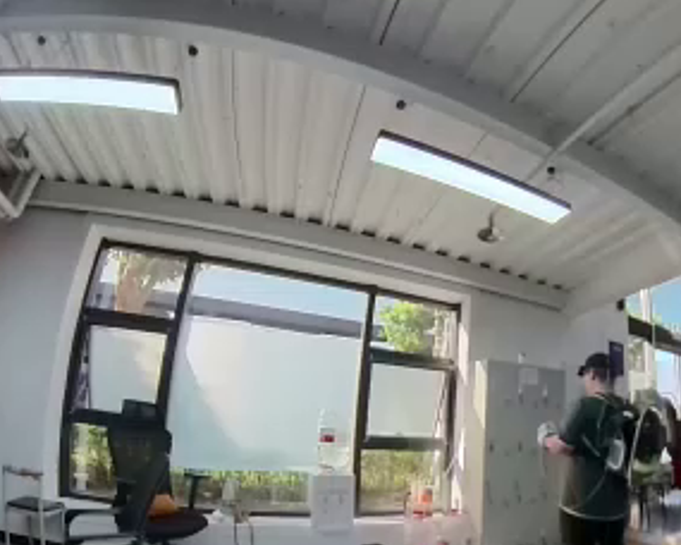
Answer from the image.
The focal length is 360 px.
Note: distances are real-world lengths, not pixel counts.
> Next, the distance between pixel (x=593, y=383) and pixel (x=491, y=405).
About 1.17 m
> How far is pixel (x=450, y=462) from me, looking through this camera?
About 3.14 m
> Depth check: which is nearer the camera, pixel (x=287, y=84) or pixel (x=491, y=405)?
Pixel (x=287, y=84)
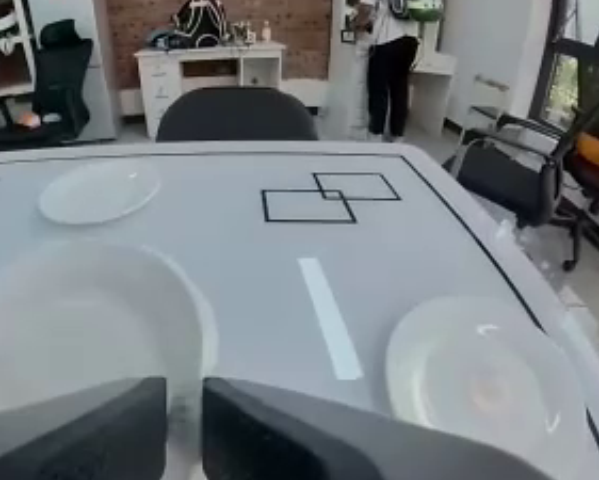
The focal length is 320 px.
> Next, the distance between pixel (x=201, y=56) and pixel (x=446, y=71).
About 2.12 m
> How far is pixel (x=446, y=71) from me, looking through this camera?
About 2.73 m
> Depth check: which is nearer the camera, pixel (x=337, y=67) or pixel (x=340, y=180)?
Pixel (x=340, y=180)
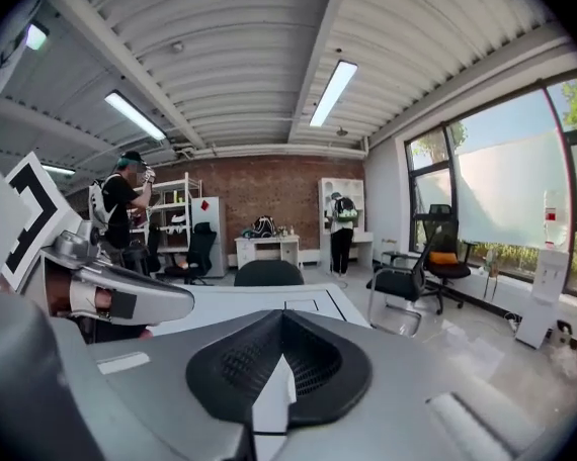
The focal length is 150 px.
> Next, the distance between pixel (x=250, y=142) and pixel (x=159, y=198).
About 2.43 m
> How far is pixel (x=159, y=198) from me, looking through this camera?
About 2.78 m
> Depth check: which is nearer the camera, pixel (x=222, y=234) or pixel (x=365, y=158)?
Pixel (x=222, y=234)
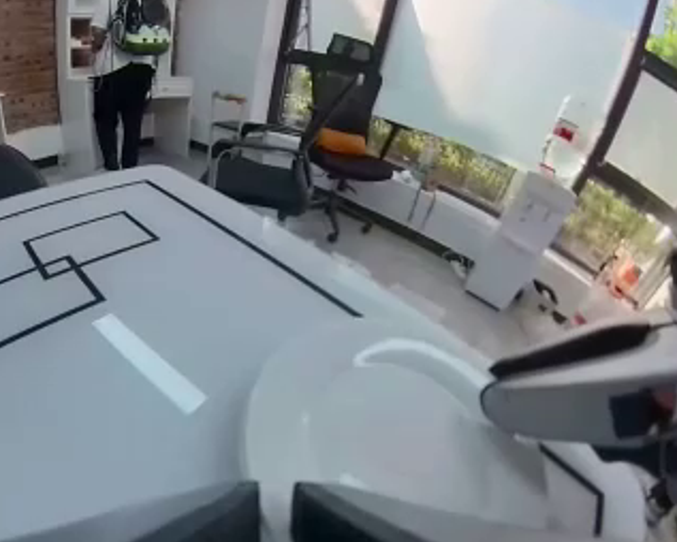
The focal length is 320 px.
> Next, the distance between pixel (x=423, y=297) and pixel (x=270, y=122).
About 2.24 m
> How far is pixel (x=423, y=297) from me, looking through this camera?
About 1.94 m
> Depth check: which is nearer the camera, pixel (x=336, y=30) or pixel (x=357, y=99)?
Pixel (x=357, y=99)
